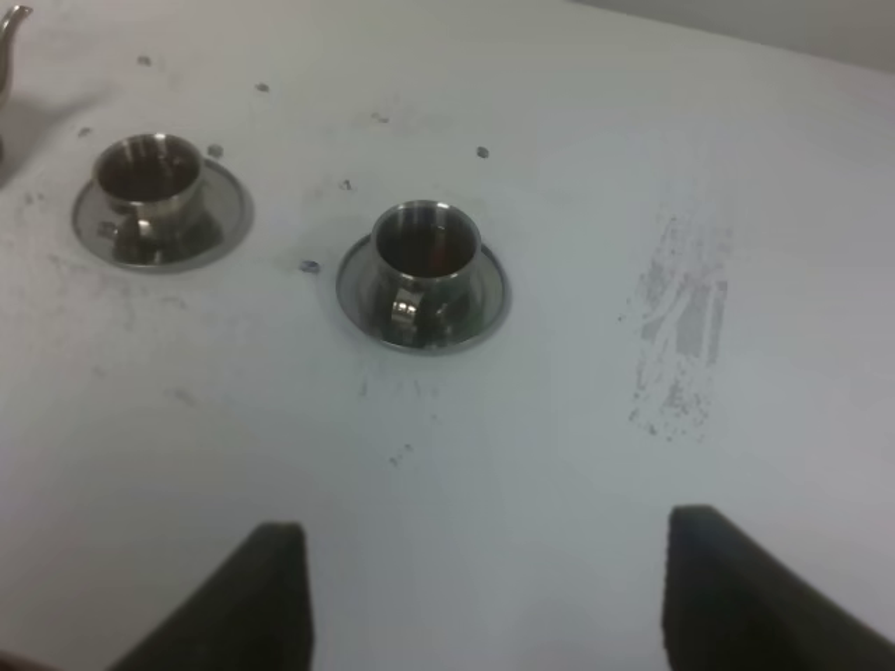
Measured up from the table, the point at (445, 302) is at 2.2 cm.
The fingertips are 24.3 cm off the table.
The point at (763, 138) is 0.0 cm above the table.
